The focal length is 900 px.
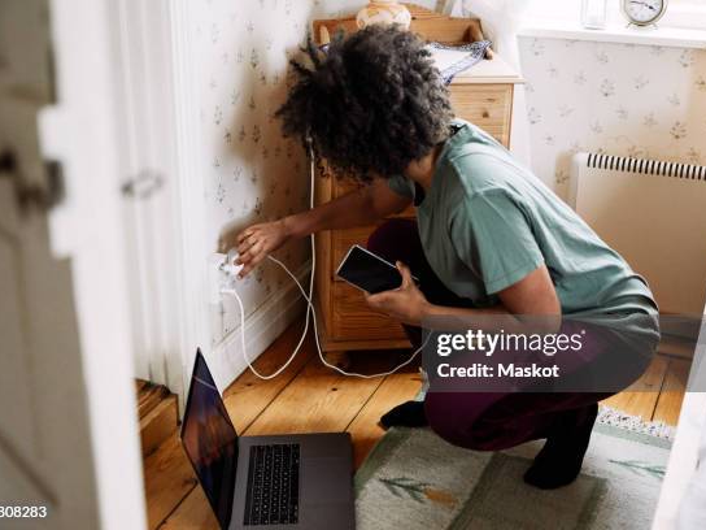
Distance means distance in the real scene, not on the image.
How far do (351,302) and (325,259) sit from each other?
121 millimetres

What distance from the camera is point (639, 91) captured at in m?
2.30

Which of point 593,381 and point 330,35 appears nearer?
point 593,381

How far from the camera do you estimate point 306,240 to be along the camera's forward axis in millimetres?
2453

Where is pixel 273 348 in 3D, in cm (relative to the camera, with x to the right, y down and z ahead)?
(-20, 21, 230)

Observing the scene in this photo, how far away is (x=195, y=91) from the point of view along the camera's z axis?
1.71m

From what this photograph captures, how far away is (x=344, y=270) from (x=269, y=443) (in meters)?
0.40

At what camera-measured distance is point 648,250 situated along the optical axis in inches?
92.9

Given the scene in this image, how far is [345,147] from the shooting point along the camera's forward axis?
156cm

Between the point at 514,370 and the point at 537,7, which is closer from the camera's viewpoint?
the point at 514,370

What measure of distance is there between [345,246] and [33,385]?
1.49 metres

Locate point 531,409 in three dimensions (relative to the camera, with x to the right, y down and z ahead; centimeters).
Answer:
(33, 27, 166)

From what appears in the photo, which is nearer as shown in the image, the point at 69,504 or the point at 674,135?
the point at 69,504

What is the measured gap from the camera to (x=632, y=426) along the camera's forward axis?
2002 mm

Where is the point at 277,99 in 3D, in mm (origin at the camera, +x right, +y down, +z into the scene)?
(-181, -394, 2148)

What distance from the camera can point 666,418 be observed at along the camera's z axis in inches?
80.4

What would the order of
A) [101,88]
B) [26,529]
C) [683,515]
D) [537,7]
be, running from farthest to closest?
[537,7], [683,515], [26,529], [101,88]

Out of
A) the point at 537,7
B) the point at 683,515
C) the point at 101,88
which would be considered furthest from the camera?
the point at 537,7

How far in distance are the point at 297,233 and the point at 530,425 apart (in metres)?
0.63

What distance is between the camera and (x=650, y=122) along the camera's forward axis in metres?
2.31

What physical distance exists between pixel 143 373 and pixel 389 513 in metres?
0.61

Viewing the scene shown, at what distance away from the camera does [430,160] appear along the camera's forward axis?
5.38 feet

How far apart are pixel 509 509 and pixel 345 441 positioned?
14.5 inches
